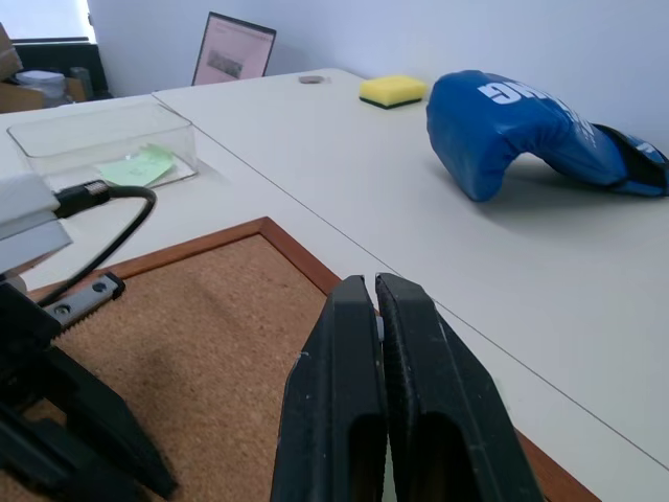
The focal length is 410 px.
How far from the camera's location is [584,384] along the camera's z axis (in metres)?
0.242

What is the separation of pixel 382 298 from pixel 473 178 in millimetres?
307

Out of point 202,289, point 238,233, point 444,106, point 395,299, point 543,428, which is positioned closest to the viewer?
point 395,299

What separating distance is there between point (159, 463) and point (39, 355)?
66mm

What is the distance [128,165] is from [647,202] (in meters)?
0.558

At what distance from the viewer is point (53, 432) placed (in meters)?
0.149

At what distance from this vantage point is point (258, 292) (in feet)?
0.901

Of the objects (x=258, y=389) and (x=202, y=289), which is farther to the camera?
(x=202, y=289)

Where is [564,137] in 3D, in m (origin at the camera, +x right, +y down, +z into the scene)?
(0.198, -0.094, 0.340)

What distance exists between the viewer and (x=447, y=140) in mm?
385

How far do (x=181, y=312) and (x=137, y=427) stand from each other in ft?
0.289

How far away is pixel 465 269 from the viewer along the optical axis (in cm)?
32.8

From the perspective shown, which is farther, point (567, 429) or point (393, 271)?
point (393, 271)

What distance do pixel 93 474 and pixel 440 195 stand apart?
371 millimetres

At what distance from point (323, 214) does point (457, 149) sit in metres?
0.136

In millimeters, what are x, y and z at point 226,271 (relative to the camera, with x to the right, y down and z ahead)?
(-72, 15, 291)

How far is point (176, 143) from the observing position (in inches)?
16.47

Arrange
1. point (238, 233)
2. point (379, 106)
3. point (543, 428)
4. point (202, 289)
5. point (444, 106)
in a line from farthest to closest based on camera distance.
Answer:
point (379, 106) > point (444, 106) > point (238, 233) > point (202, 289) > point (543, 428)

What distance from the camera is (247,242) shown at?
0.322 m

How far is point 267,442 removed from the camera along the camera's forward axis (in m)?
0.189

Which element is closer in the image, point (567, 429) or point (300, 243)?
point (567, 429)

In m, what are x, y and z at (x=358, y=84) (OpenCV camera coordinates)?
(0.055, -0.310, 0.766)

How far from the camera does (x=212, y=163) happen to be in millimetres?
462
